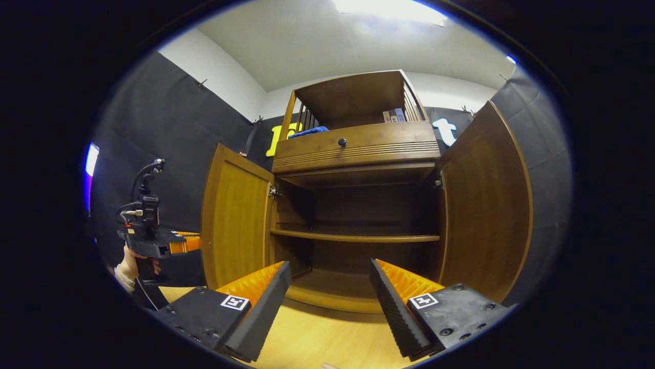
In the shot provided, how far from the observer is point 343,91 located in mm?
789

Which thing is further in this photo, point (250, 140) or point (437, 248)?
point (250, 140)

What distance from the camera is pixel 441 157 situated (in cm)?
35.5

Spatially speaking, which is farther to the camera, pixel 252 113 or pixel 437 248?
pixel 252 113

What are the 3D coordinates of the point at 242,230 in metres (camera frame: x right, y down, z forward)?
(-0.267, 0.150, 0.444)

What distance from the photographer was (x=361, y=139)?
1.658 feet

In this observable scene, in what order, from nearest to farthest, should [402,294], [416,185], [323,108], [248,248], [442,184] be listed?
[402,294] < [442,184] < [248,248] < [416,185] < [323,108]

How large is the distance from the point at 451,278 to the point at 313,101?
113.6 cm

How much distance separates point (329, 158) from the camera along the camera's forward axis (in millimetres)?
524

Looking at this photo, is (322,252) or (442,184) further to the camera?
(322,252)

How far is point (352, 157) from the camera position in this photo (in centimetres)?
49.5

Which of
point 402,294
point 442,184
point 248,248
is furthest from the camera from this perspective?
point 248,248

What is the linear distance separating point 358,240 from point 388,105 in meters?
0.89

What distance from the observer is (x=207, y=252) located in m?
0.31

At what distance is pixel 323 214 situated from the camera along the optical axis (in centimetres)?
90.2

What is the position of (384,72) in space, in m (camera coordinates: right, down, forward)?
(0.283, -0.667, 0.602)

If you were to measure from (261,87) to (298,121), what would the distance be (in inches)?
78.94

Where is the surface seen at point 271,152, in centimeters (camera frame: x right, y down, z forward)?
(-46.1, -32.5, 123.0)

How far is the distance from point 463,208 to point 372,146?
1.087ft

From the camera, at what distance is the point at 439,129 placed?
94.6 centimetres

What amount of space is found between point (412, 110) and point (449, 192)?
531mm

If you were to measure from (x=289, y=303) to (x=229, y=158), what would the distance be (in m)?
0.59

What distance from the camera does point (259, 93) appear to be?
1.96m
